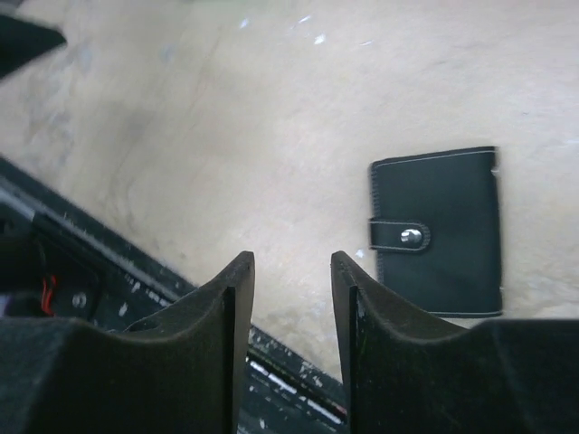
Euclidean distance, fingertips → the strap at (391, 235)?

Around 10.4 centimeters to the strap at (391, 235).

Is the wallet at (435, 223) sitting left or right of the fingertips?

Right, I think.

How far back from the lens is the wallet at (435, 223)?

It's about 22.5 centimeters away.

